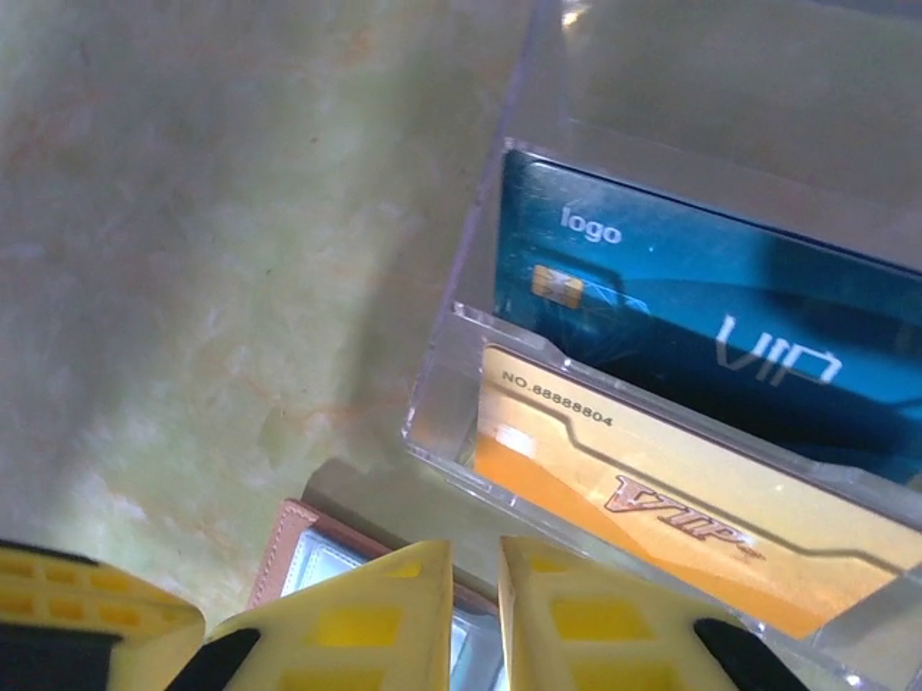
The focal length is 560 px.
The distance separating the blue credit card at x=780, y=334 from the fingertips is 6.8 cm.
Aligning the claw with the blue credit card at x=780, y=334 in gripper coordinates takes 5.5 cm to the right and 3.2 cm up.
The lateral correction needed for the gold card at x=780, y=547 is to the right.
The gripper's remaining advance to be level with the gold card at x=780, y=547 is 1.5 cm.
